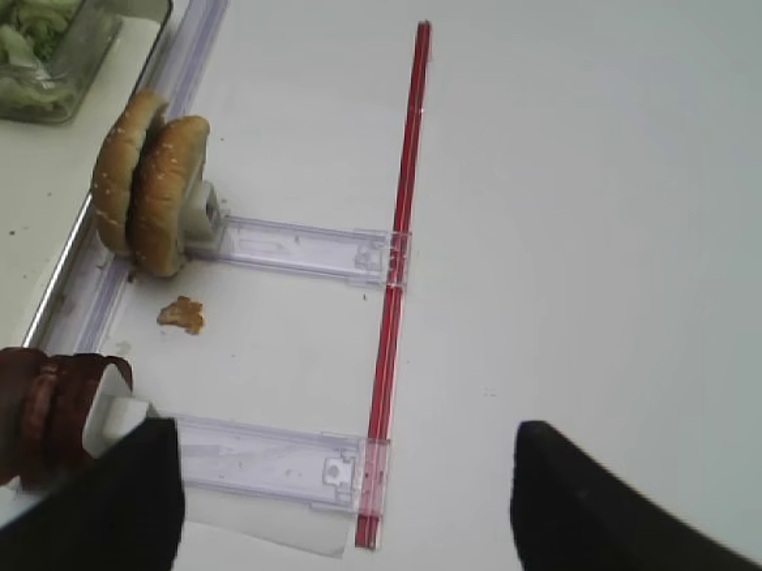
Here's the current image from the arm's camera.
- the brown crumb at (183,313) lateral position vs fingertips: left 93 millimeters
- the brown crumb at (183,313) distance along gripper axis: 238 millimeters
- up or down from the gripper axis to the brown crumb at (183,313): down
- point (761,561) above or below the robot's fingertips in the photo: below
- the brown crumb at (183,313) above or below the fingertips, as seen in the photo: above
